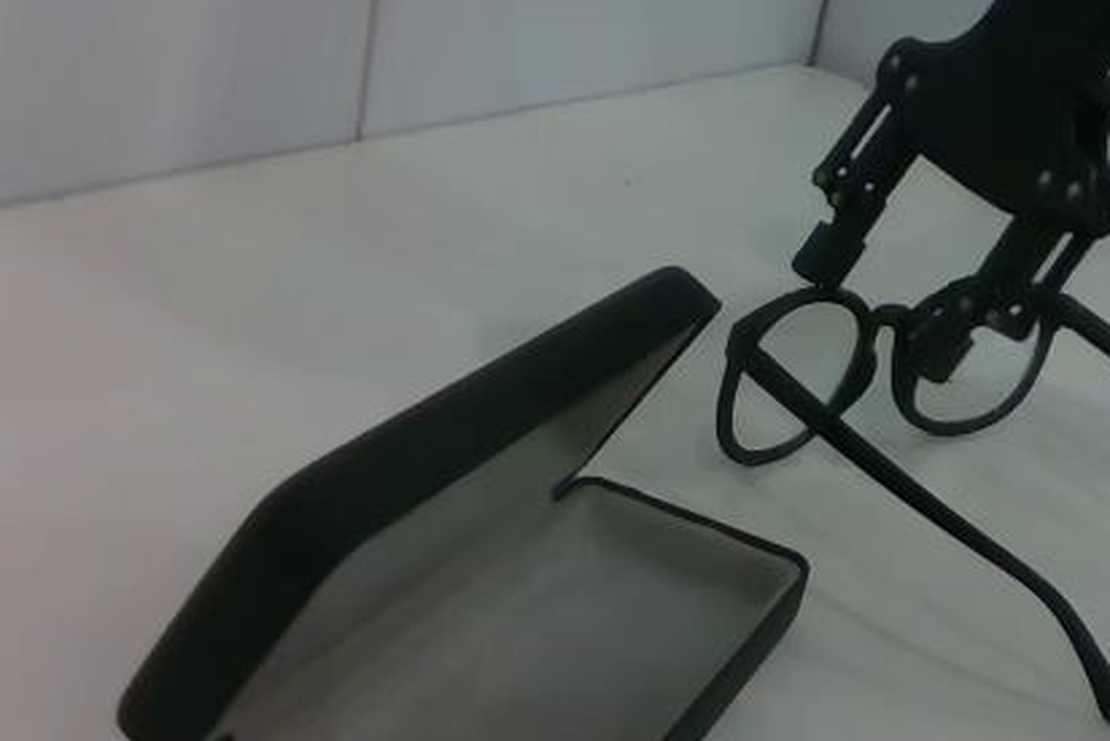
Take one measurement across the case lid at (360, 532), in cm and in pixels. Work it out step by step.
Actual size ≈ 15.0 cm
Edges: (120, 722), (687, 275)
Size in pixels = √((687 - 120)² + (722 - 275)²) = 722 px
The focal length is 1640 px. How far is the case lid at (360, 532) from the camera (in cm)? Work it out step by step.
Distance from the camera = focal length × actual size / size in pixels = 1640 × 15.0 / 722 = 34.1 cm
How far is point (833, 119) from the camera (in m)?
0.866
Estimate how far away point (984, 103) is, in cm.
42.2
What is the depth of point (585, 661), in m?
0.355
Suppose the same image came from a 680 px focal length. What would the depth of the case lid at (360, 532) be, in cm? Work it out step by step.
Distance from the camera = focal length × actual size / size in pixels = 680 × 15.0 / 722 = 14.1 cm
